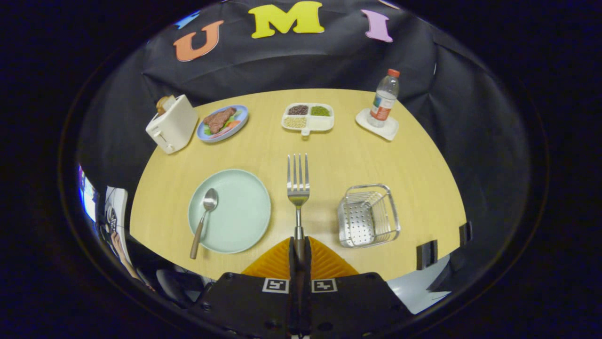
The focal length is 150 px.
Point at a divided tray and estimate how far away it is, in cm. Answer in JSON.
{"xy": [308, 117], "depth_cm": 44.0}
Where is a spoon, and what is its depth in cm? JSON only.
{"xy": [203, 221], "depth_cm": 25.3}
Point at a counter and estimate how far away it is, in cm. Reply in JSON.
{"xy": [329, 156], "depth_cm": 37.1}
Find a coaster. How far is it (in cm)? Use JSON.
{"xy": [377, 125], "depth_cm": 40.4}
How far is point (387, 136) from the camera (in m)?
0.387
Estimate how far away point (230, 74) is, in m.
0.546
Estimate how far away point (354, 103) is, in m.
0.512
